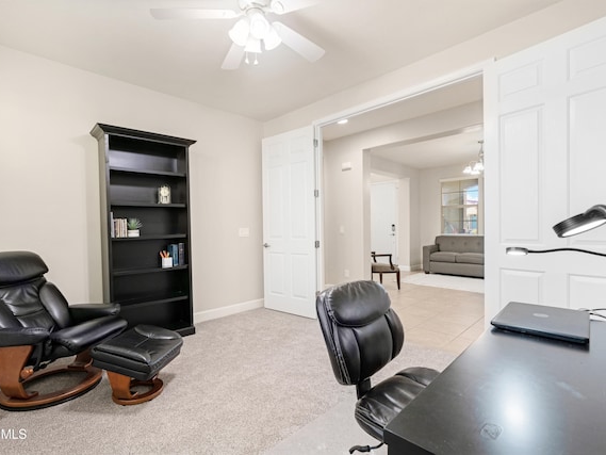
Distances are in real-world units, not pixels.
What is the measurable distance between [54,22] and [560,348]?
3544 mm

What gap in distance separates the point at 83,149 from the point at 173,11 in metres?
1.88

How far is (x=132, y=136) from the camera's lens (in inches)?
113

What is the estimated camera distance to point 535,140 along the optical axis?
218 centimetres

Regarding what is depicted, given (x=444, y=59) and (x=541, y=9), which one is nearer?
(x=541, y=9)

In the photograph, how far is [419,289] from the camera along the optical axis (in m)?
5.63

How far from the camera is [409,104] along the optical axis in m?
3.93

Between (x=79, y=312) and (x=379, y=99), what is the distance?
3.40 meters

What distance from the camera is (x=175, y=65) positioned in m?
2.85

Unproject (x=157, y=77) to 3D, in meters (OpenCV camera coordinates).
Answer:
(-1.51, -1.55, 3.06)

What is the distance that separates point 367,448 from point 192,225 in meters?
3.01

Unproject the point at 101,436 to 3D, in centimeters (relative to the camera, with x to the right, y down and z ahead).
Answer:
(-112, 116, 164)

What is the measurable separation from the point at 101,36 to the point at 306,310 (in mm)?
3403

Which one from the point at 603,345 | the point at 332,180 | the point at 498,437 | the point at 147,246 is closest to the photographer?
the point at 498,437

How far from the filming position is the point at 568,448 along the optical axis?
594 mm

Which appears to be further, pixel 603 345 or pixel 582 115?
pixel 582 115

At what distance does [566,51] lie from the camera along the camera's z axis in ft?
6.77

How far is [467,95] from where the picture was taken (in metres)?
3.70

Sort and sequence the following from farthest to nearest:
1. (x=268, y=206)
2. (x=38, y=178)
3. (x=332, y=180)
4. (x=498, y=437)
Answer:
(x=332, y=180)
(x=268, y=206)
(x=38, y=178)
(x=498, y=437)

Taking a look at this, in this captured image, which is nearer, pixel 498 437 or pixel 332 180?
pixel 498 437

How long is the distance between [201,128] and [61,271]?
2.20 meters

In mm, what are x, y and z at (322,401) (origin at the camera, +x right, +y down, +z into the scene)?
(124, 1160, 2033)

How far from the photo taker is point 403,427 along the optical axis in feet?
2.13
